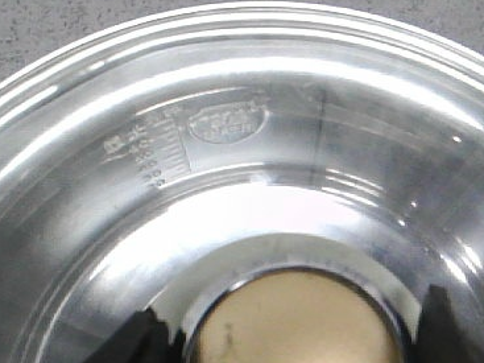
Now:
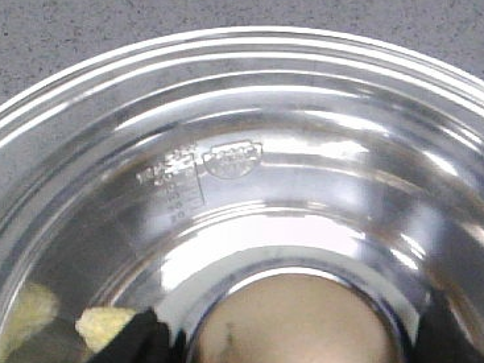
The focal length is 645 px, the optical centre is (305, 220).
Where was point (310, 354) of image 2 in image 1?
moved
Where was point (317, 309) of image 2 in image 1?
moved
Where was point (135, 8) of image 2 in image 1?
out of view
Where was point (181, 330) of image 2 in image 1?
on the gripper
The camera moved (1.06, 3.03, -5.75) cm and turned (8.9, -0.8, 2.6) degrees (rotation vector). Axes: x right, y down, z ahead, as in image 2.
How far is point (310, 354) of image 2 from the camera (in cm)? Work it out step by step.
Match in image 1: it moved, so can't triangulate
Estimated depth ≈ 11.2 cm
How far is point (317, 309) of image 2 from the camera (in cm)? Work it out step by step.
Match in image 1: it moved, so can't triangulate
Estimated depth ≈ 11.7 cm
